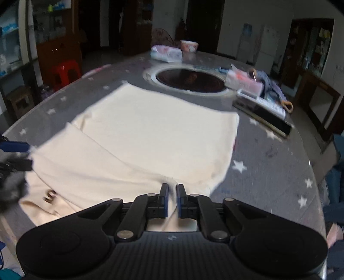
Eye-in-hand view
- Which has the larger distance to the camera, the garment at x=150, y=140 or the spot at x=188, y=16?
= spot at x=188, y=16
- Is the spot at x=202, y=28 in excess of 70 inches from the lens?
= yes
- Report the depth value at the spot at x=107, y=78. [inches] Just the number.
= 17.4
- How far is the spot at x=223, y=28 from me, looking through this camera? [inches] Just the number.
= 134.2
- In the actual world, the garment at x=150, y=140 is how far from the spot at x=202, y=28? [inches] Just the number.
= 190.7
- What's the spatial distance between the spot at x=223, y=28 and the spot at x=212, y=94? [inches] Just the number.
= 183.0
- Tell me the distance from the viewpoint to the spot at x=226, y=158. [inches] Just the number.
= 8.9
- Let me know the depth of the spot at x=212, y=94. [inches] Just the number.
= 16.0
